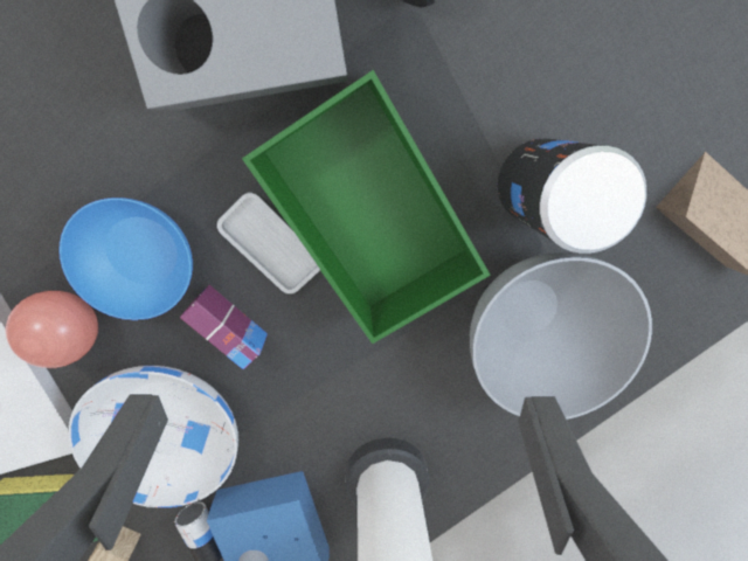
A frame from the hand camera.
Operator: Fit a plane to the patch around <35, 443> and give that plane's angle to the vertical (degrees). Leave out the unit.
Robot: 90
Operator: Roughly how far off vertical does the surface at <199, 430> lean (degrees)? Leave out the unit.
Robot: 90
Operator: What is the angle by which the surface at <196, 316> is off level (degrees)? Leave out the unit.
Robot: 0
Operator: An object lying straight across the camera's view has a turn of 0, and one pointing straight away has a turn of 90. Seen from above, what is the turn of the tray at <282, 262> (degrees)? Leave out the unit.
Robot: 47
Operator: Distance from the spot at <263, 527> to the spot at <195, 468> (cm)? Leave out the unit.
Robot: 9
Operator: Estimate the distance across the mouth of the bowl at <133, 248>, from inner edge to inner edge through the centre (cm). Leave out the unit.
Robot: 10
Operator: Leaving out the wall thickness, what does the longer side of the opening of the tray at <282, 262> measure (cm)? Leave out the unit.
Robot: 9
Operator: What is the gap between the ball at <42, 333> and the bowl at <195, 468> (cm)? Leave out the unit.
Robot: 3
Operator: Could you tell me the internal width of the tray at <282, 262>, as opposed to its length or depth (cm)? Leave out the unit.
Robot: 4
